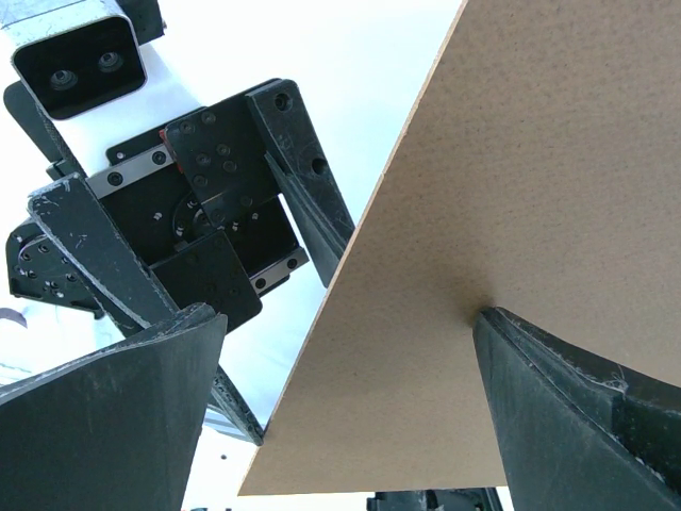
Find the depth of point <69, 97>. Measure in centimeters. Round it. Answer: 19 centimeters
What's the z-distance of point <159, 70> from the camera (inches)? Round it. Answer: 8 inches
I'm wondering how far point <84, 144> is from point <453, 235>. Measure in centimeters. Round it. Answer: 16 centimeters
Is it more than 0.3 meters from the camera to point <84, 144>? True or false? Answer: false
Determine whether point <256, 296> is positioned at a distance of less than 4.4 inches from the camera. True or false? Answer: false
